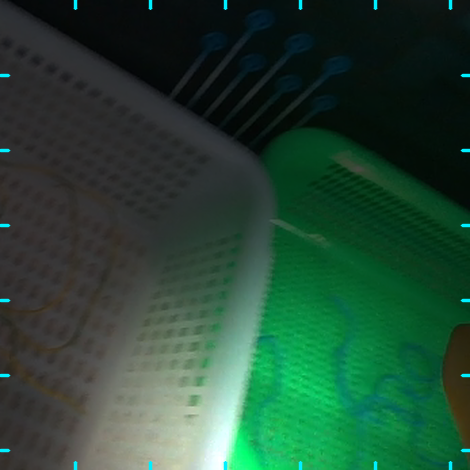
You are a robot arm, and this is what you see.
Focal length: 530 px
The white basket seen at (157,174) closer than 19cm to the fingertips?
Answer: No.
